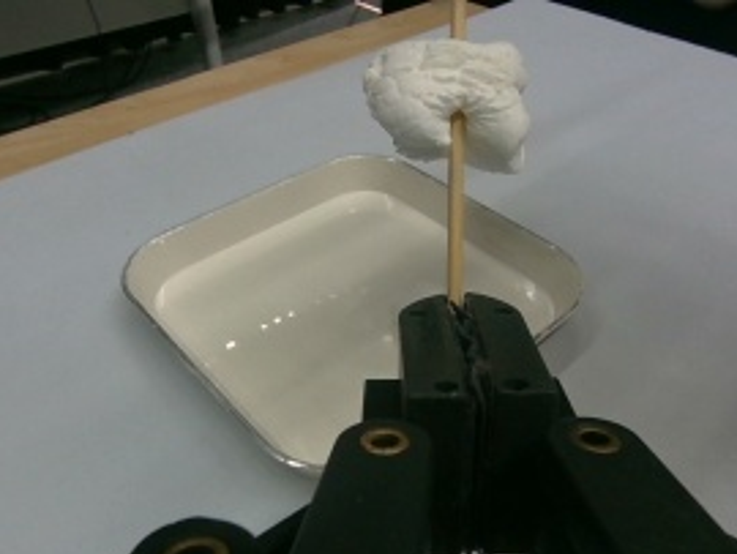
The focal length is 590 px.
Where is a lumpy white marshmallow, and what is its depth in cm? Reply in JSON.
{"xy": [449, 96], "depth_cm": 15.7}
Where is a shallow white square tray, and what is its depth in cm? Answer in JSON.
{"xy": [230, 268], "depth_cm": 27.2}
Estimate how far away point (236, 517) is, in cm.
18.9
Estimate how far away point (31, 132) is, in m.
0.406
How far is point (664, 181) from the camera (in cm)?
33.2
